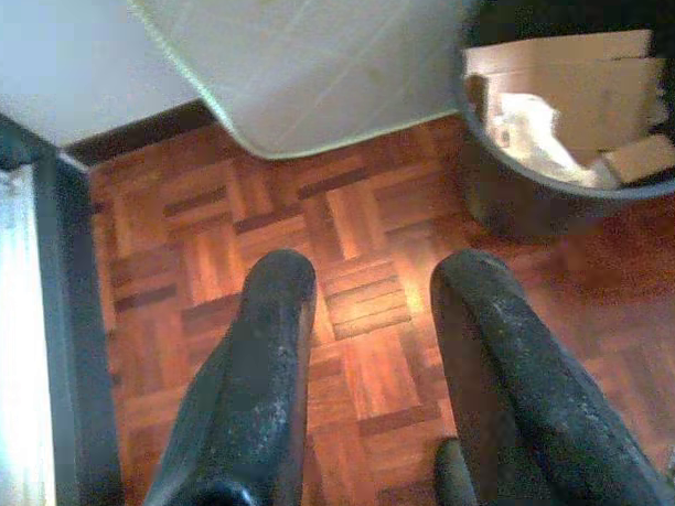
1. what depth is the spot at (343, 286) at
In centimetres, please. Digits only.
72.3
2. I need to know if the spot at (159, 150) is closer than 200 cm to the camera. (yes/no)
yes
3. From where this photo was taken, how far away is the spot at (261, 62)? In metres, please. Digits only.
0.537
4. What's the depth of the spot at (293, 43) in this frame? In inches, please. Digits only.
20.3
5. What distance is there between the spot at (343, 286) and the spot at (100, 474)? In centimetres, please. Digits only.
46.9
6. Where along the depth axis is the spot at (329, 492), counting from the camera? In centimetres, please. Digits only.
64.6
